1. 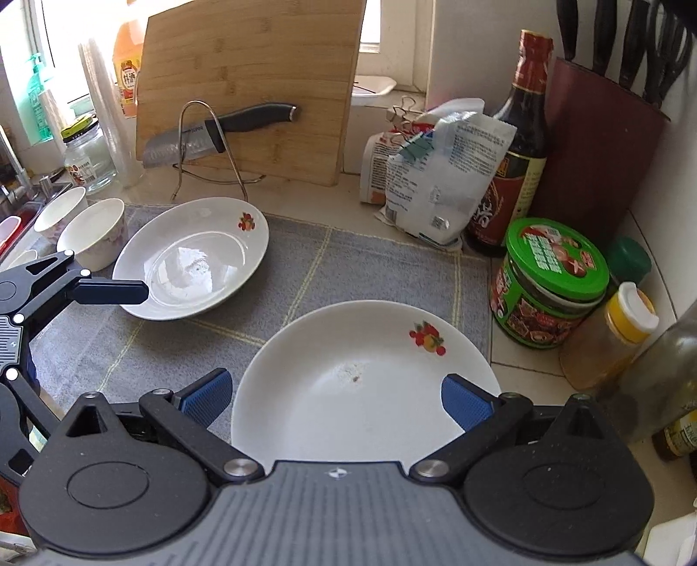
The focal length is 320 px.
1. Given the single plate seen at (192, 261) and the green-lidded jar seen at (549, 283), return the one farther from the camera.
the single plate
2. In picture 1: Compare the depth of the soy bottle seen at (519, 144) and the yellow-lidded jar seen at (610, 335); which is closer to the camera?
the yellow-lidded jar
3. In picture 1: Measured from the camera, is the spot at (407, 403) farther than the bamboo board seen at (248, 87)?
no
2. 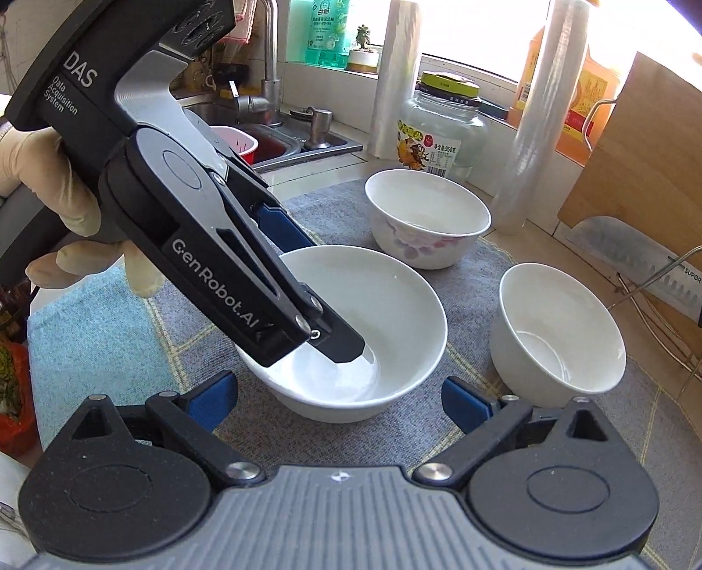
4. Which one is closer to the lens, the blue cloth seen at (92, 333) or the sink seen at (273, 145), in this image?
the blue cloth
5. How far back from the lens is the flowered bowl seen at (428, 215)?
30.3 cm
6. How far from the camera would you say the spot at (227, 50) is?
69.4 cm
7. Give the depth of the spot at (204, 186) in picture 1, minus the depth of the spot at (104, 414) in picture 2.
36.7 cm
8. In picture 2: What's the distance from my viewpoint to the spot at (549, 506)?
3.7 cm
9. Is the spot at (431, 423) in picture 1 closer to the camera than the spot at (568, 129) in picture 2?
yes
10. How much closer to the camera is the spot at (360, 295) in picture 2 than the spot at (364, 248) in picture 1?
13.8 cm
